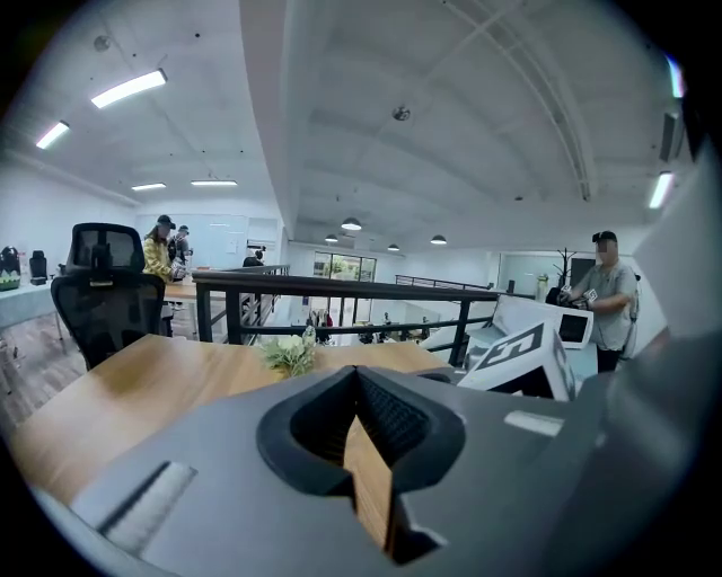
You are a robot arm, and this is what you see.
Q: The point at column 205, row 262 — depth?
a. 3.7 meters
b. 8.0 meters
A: a
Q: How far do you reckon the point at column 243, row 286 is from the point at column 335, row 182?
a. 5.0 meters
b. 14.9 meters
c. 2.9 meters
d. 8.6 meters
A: a
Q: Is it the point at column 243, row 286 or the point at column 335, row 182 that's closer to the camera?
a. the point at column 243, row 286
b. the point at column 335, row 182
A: a
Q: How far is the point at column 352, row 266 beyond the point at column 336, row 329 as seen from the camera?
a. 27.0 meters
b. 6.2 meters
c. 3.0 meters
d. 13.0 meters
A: b
